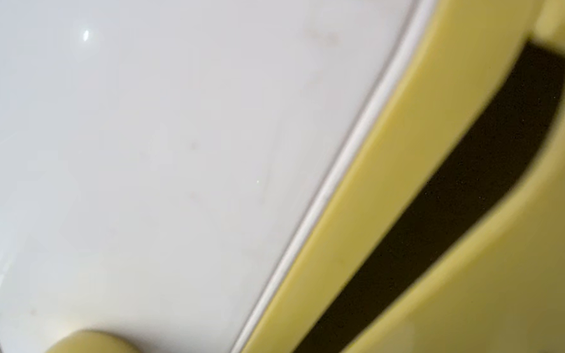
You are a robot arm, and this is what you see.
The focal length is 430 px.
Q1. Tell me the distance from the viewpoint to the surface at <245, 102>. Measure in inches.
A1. The camera is 2.0 inches from the surface at <245, 102>.

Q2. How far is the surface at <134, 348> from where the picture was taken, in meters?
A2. Around 0.087 meters.

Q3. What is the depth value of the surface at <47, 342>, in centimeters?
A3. Roughly 9.2 centimeters.

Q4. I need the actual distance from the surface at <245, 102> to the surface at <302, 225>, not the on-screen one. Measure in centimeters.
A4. Around 1.9 centimeters, point to point.

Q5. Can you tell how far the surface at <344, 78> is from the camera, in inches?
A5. Close to 2.0 inches.

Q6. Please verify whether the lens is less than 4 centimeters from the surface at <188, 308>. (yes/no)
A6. no

